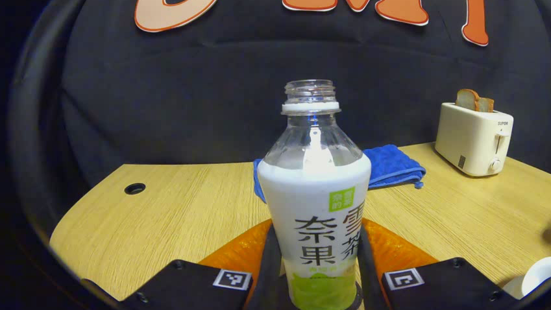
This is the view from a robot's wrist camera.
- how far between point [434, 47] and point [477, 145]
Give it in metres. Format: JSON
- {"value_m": 0.293}
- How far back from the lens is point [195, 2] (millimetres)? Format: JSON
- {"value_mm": 316}
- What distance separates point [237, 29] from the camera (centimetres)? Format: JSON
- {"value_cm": 34.8}
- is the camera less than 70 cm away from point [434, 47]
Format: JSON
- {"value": true}
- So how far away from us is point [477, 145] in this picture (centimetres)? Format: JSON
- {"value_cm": 27.8}
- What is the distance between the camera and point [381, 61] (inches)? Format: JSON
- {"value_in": 14.6}
